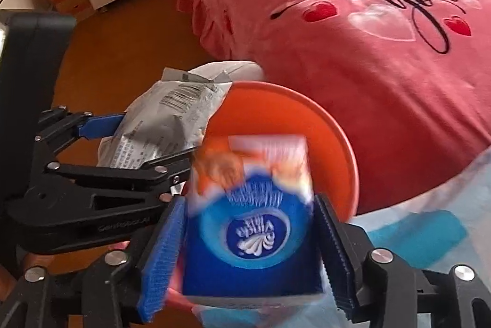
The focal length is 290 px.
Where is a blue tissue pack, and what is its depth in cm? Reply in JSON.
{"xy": [251, 251], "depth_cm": 9.7}
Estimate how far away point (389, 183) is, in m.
0.29
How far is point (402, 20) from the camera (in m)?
0.37
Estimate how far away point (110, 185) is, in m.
0.13
